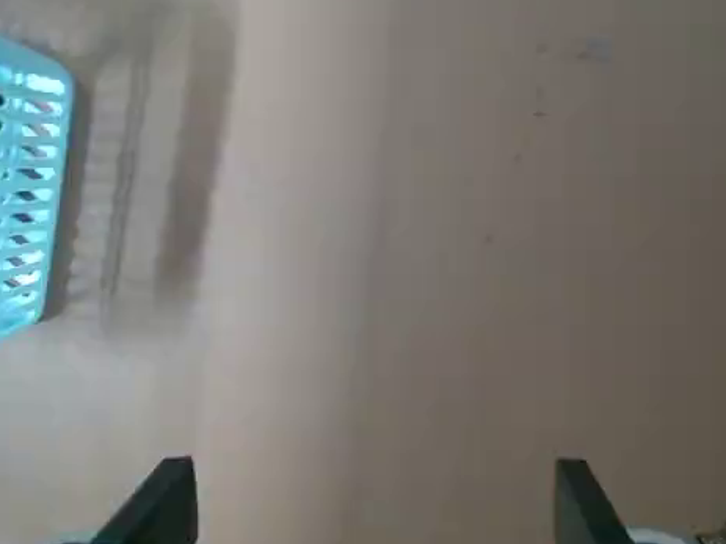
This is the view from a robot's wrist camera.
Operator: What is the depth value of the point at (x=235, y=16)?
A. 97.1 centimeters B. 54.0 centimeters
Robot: B
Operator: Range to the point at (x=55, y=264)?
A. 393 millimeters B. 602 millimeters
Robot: B
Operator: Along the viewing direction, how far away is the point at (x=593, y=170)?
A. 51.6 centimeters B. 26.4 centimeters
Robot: A
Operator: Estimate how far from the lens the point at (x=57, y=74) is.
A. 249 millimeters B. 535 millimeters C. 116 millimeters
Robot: B
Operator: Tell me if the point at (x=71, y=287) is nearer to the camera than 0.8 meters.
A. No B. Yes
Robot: B
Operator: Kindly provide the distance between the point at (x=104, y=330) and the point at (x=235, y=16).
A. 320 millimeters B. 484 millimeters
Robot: A
